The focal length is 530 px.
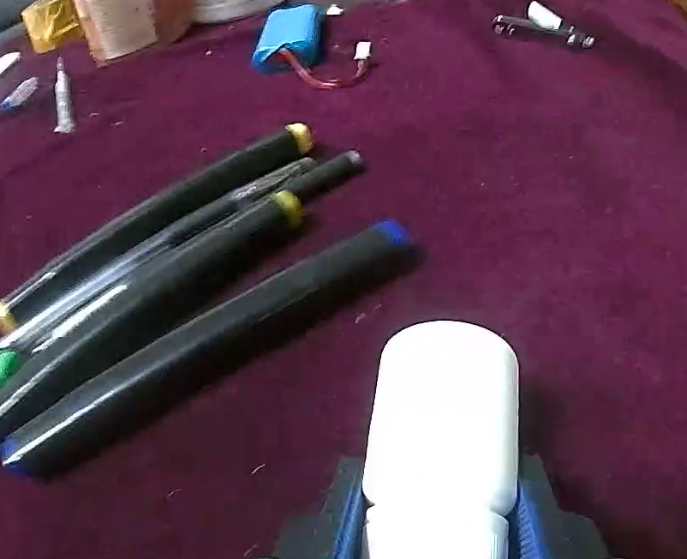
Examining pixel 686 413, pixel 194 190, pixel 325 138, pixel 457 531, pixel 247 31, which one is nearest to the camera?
pixel 457 531

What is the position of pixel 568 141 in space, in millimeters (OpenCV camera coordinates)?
(95, -62, 208)

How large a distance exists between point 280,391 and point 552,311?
0.085 metres

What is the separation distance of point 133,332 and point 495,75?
208 millimetres

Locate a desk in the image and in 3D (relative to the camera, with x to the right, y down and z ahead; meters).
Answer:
(644, 242), at (0.106, -0.016, 0.165)

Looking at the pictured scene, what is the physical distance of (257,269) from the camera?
182mm

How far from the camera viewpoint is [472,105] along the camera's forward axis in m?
0.234

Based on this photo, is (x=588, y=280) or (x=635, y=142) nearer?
(x=588, y=280)

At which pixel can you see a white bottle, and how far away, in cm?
(443, 430), 9.9 cm

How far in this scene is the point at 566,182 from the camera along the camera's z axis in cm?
19.0

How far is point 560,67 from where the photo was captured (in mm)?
251

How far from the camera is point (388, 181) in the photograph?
0.204 m

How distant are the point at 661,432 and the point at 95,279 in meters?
0.193

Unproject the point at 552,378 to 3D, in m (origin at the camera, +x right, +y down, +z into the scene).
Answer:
(0.058, 0.027, 0.137)

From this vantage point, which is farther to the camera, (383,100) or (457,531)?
(383,100)

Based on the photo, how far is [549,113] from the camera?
22.3 cm

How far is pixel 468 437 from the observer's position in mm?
97

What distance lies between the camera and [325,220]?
194 millimetres

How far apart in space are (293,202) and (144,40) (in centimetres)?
25.8
